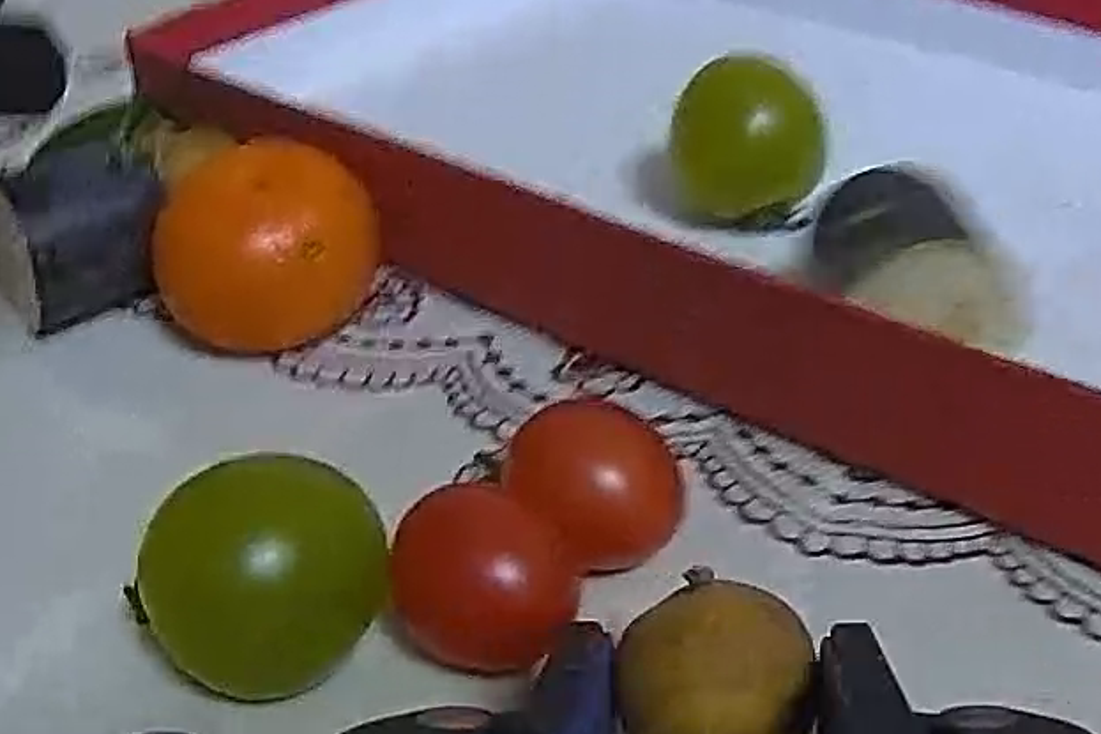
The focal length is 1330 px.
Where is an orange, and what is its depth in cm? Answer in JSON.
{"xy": [262, 252], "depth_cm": 23.8}
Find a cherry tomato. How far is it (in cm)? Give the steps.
Pixel: (486, 586)
Edge pixels: (423, 652), (531, 510)
Span in pixels = √((531 − 423)² + (652 − 510)²) = 178 px
Actual span ≈ 2.5 cm
Distance from the camera = focal length × actual span / span in pixels = 1330 × 2.5 / 178 = 18.7 cm
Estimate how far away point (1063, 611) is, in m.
0.196
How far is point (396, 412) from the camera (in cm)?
23.7
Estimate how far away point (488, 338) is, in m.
0.256
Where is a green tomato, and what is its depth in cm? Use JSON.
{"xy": [262, 563], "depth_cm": 16.4}
